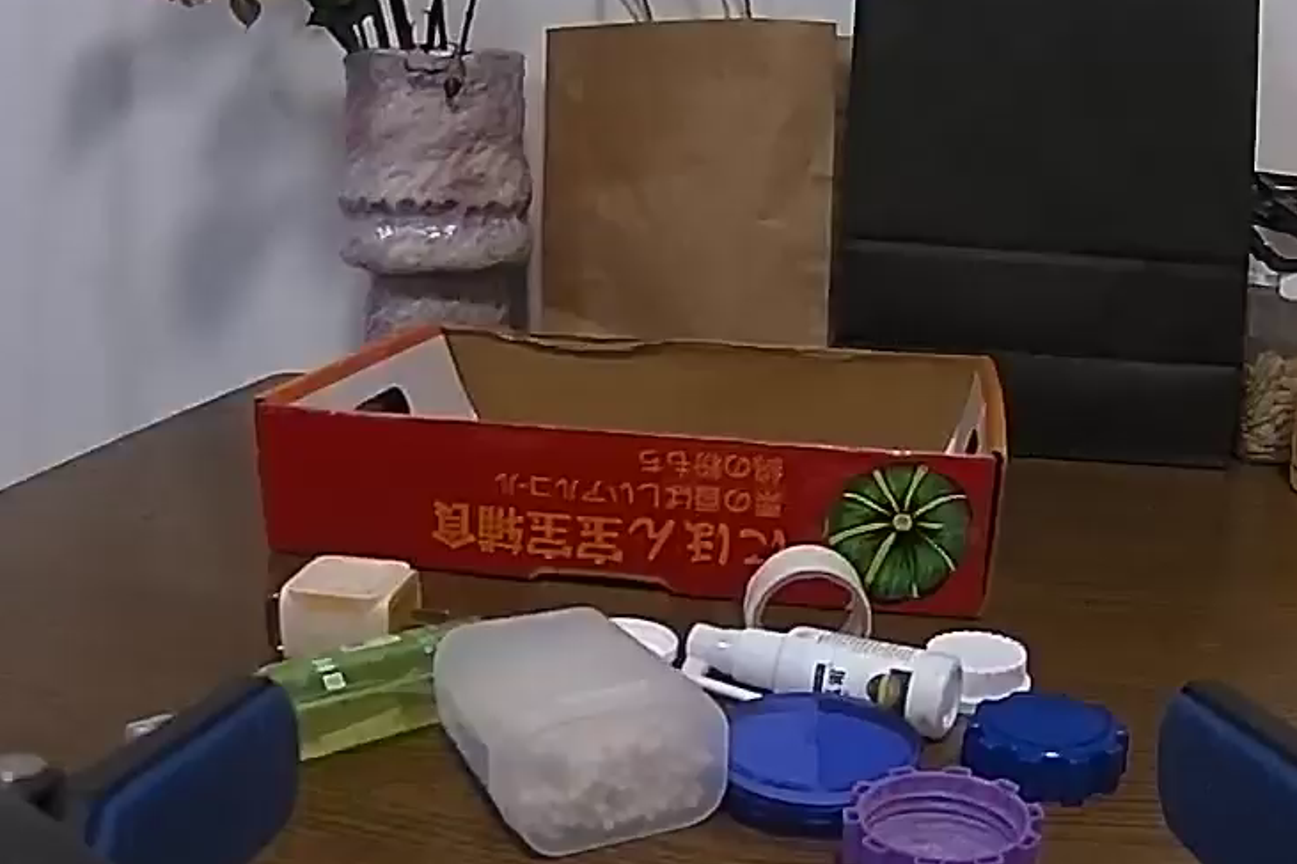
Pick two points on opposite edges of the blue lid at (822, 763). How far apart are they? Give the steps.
True size ≈ 5.2 cm
Endpoints: (729, 759), (902, 768)
Size in the image = √((902 − 729)² + (768 − 759)²) = 173 px
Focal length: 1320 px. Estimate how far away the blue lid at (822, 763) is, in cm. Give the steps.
Depth = focal length × true size ÷ size in the image = 1320 × 5.2 ÷ 173 = 39.7 cm
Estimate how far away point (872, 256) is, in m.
0.807
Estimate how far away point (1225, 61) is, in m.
0.746
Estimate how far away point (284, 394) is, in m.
0.591
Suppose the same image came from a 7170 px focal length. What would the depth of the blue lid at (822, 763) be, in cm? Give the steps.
Depth = focal length × true size ÷ size in the image = 7170 × 5.2 ÷ 173 = 215.5 cm
